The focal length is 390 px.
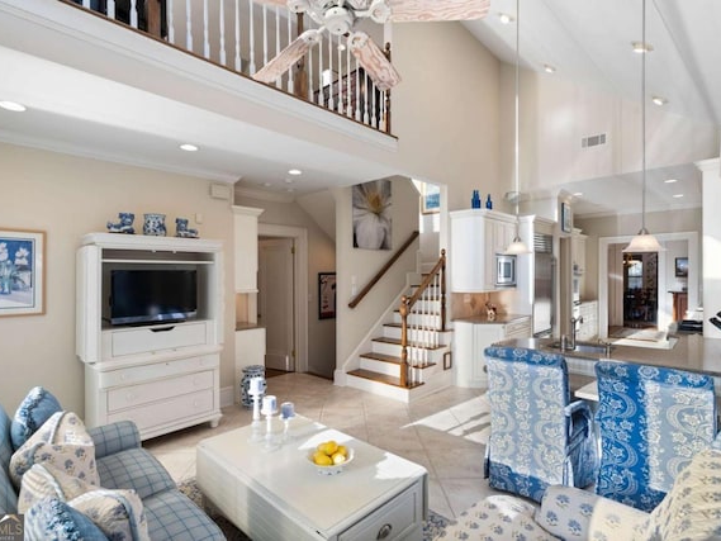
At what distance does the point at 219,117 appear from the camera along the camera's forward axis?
8.79 feet

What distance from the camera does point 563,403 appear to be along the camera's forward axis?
89.0 inches

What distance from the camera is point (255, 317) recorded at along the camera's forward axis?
4.89 metres

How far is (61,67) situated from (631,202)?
8119 millimetres

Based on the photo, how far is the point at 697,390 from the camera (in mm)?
1867

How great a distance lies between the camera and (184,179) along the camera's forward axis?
3.97 metres

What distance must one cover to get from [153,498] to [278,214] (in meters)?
4.09

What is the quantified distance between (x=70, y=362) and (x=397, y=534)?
3036 millimetres

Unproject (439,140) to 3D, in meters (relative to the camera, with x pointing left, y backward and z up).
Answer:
(-1.00, -5.04, 1.67)

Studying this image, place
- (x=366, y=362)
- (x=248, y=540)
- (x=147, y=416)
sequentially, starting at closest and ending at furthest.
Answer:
1. (x=248, y=540)
2. (x=147, y=416)
3. (x=366, y=362)

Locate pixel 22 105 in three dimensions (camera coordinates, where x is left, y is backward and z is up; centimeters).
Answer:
(216, -241, 105)

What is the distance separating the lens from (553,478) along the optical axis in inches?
92.2

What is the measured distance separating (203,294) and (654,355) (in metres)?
3.90

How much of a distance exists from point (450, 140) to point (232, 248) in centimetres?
317

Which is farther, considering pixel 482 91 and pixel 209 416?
pixel 482 91

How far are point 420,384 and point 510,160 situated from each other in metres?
3.81

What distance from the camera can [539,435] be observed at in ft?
7.79

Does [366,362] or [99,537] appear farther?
[366,362]

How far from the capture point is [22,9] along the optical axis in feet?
6.17

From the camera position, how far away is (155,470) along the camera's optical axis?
202cm

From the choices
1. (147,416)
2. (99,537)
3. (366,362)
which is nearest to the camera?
(99,537)

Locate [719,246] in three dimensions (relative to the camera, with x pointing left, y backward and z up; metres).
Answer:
(-3.36, -3.77, 0.23)
